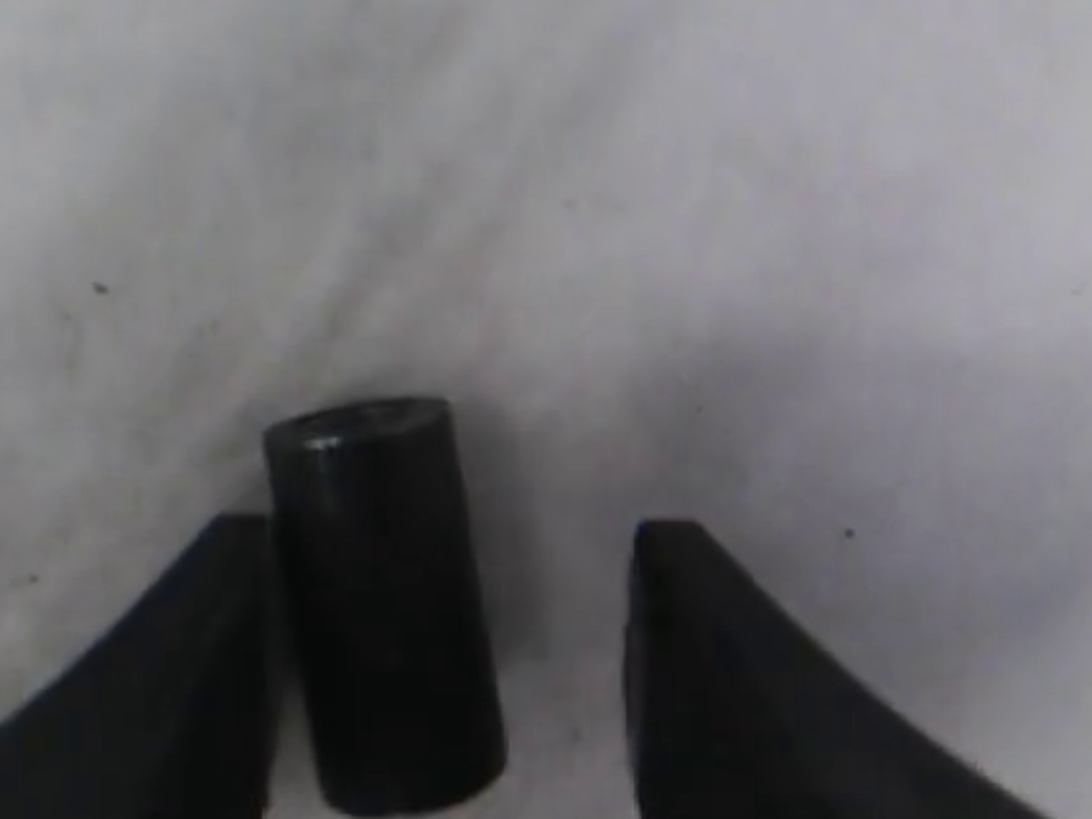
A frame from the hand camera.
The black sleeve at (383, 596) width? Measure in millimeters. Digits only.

18

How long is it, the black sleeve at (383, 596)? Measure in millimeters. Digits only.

37

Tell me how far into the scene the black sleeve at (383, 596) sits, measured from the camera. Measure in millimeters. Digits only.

112

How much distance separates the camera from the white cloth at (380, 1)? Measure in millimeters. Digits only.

126

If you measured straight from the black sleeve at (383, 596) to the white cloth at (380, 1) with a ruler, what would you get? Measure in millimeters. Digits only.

58

